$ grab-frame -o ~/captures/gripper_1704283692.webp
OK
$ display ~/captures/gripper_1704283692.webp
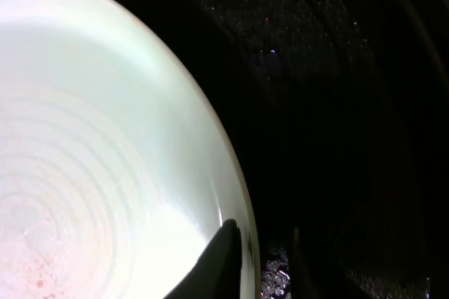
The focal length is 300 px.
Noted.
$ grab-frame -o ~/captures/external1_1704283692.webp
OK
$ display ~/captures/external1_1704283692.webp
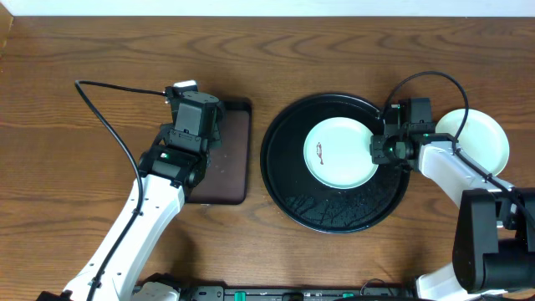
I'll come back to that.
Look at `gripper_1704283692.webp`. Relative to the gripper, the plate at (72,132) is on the left.
